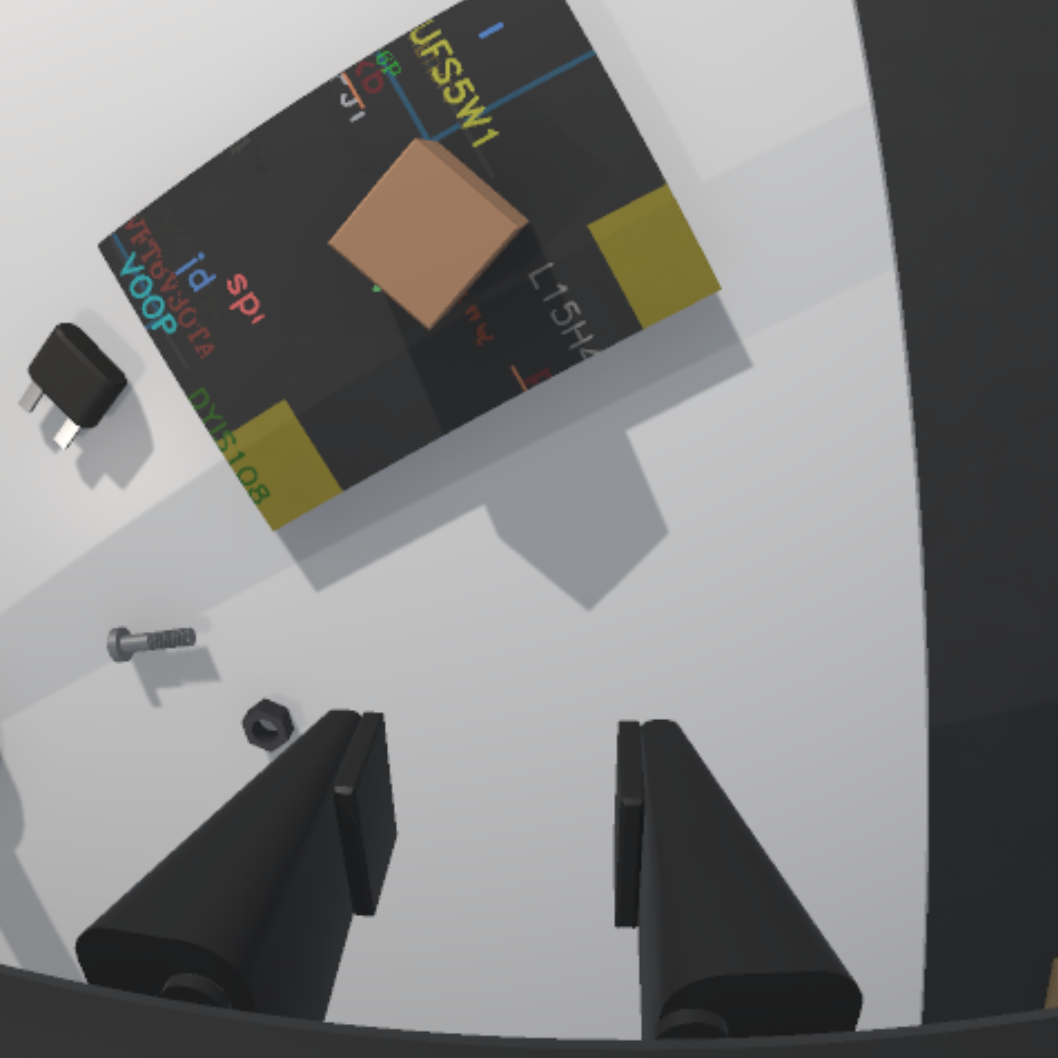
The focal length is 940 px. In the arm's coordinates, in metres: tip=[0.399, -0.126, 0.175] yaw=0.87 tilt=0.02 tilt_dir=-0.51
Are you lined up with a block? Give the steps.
Block: pixel (428, 230)
Where the gripper would land: (566, 363)
Gap right in the image ≈ -0.039 m
Gap up in the image ≈ 0.048 m
Image right, in the arm's axes = (cos(yaw), sin(yaw)) = (cos(0.87), sin(0.87)) = (0.645, 0.764)
Image up, in the arm's axes = (-sin(yaw), cos(yaw)) = (-0.764, 0.645)
Move = gap right · image right + gap up · image up = -0.039 · (0.645, 0.764) + 0.048 · (-0.764, 0.645) = (-0.062, 0.001) m
Goal = tip + move = (0.399, -0.126) + (-0.062, 0.001) = (0.337, -0.125) m
Distance to move = √((-0.062)² + 0.001²) = 0.062 m
Lined up (within 0.02 m)? 0.062 ≥ 0.02, so no
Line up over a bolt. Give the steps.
Bolt: pixel (141, 642)
Where the gripper would land: (566, 363)
Gap right in the image ≈ -0.181 m
Gap up in the image ≈ -0.119 m
Image right, in the arm's axes = (cos(yaw), sin(yaw)) = (cos(0.87), sin(0.87)) = (0.645, 0.764)
Image up, in the arm's axes = (-sin(yaw), cos(yaw)) = (-0.764, 0.645)
Move = gap right · image right + gap up · image up = -0.181 · (0.645, 0.764) + (-0.119) · (-0.764, 0.645) = (-0.026, -0.215) m
Goal = tip + move = (0.399, -0.126) + (-0.026, -0.215) = (0.373, -0.341) m
Distance to move = √((-0.026)² + (-0.215)²) = 0.217 m
Lined up before moving (within 0.02 m)? 0.217 ≥ 0.02, so no
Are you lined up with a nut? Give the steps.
Nut: pixel (263, 733)
Where the gripper would land: (566, 363)
Gap right in the image ≈ -0.133 m
Gap up in the image ≈ -0.166 m
Image right, in the arm's axes = (cos(yaw), sin(yaw)) = (cos(0.87), sin(0.87)) = (0.645, 0.764)
Image up, in the arm's axes = (-sin(yaw), cos(yaw)) = (-0.764, 0.645)
Move = gap right · image right + gap up · image up = -0.133 · (0.645, 0.764) + (-0.166) · (-0.764, 0.645) = (0.041, -0.209) m
Goal = tip + move = (0.399, -0.126) + (0.041, -0.209) = (0.440, -0.335) m
Distance to move = √(0.041² + (-0.209)²) = 0.213 m
Lined up (within 0.02 m)? 0.213 ≥ 0.02, so no
